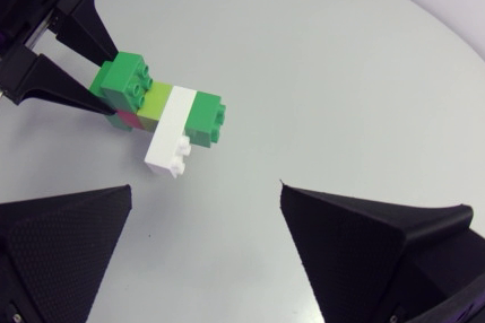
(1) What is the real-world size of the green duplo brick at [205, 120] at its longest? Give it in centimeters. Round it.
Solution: 4 centimeters end to end.
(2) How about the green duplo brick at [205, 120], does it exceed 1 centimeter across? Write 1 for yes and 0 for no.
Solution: 1
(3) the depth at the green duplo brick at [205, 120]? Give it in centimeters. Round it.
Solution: Depth: 18 centimeters.
